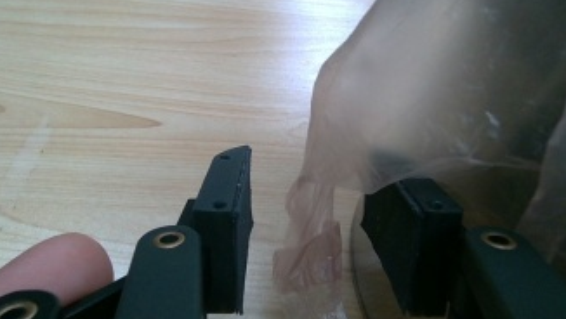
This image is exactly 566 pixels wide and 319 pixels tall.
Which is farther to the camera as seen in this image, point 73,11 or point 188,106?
point 73,11

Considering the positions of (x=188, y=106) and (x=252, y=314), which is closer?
(x=252, y=314)

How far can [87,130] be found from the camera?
0.576 feet

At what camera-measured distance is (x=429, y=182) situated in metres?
0.088

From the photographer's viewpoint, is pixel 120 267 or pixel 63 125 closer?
pixel 120 267

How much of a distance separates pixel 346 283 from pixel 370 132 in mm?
77

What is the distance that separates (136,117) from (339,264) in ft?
0.390

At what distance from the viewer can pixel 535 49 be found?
0.245 feet

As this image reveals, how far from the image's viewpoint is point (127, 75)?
200mm

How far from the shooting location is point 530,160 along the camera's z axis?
0.082 m

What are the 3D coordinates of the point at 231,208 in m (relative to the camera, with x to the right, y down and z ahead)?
(-0.010, 0.010, 0.077)

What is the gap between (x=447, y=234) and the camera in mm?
76

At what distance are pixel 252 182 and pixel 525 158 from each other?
0.114 meters

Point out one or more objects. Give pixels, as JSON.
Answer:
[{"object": "clear bag liner", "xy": [316, 248]}]

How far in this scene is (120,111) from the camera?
0.608 ft

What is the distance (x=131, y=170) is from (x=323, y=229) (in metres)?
0.089

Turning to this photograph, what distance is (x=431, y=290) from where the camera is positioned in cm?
8.0

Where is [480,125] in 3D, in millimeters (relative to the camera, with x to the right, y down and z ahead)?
(44, -8, 84)
